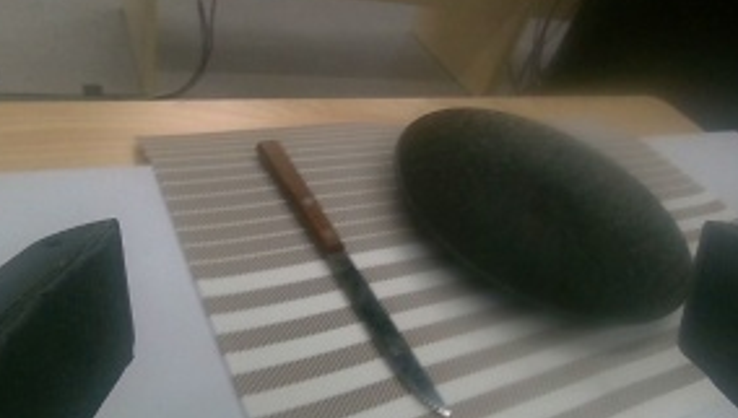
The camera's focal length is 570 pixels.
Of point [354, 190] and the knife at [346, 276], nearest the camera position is the knife at [346, 276].
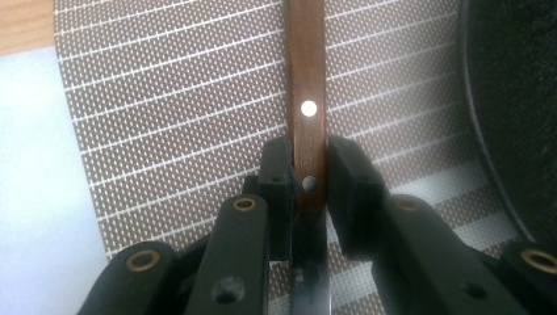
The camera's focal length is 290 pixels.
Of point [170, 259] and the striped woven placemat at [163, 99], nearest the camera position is point [170, 259].
